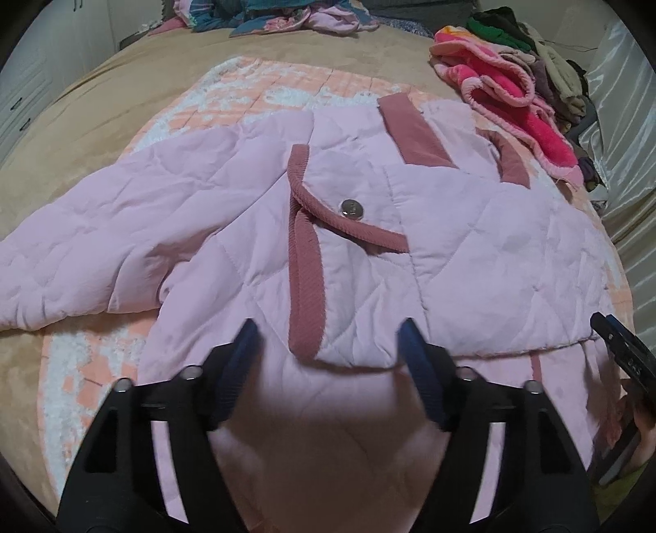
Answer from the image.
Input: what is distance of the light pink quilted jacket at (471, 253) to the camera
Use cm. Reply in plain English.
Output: In camera coordinates, the light pink quilted jacket at (471, 253) has a depth of 14.8 cm.
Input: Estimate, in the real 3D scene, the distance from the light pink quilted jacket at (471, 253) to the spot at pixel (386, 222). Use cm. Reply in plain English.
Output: As the crow flies, the light pink quilted jacket at (471, 253) to the spot at pixel (386, 222) is 6.2 cm.
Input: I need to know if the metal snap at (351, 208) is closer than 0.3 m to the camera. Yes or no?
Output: yes
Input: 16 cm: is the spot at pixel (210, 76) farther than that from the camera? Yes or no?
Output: yes
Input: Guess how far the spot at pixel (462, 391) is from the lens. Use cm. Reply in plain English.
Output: The spot at pixel (462, 391) appears at a camera distance of 6.6 cm.
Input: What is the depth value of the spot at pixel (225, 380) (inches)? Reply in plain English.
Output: The camera is separated from the spot at pixel (225, 380) by 3.1 in.
